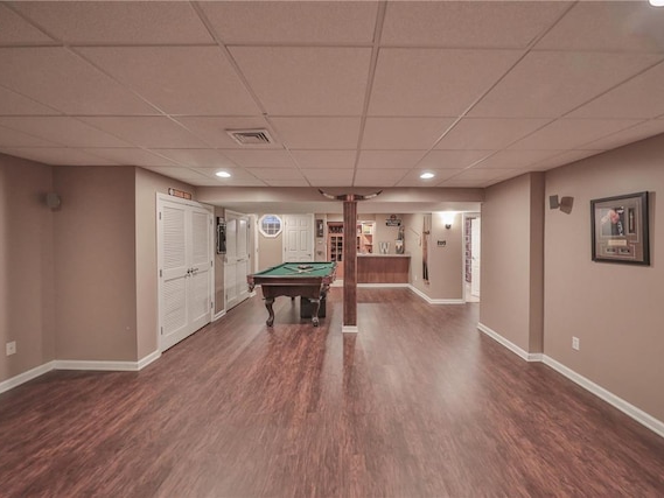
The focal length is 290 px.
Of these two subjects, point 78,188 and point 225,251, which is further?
point 225,251

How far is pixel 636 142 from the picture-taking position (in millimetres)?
2345

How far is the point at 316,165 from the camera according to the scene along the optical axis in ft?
10.6

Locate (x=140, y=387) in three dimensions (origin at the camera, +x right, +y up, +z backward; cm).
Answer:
(-190, -138, -296)

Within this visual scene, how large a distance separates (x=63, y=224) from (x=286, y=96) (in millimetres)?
3253

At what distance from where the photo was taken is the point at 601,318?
106 inches

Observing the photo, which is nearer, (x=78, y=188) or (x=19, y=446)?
(x=19, y=446)

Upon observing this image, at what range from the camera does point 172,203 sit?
3.98 m

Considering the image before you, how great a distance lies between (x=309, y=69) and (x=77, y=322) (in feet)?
12.5

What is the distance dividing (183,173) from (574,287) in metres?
4.63

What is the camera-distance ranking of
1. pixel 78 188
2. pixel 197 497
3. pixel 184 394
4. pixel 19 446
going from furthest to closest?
pixel 78 188 > pixel 184 394 > pixel 19 446 > pixel 197 497

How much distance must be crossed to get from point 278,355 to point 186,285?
1.77 metres

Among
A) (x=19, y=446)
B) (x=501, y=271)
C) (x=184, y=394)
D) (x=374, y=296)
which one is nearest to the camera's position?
(x=19, y=446)

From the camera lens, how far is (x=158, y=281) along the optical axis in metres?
3.71

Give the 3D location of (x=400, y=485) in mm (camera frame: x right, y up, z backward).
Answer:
(413, -1405, -1729)

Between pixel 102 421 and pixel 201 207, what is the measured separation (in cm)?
311

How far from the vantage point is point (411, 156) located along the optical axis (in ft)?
9.33

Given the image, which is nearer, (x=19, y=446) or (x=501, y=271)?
(x=19, y=446)

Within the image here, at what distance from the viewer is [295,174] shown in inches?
145

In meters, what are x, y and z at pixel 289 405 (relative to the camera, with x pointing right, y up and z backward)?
(-0.36, -1.38, -2.59)

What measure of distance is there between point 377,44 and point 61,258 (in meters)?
3.97

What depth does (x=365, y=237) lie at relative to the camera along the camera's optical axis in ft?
31.4

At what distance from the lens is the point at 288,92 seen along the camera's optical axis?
1606 mm
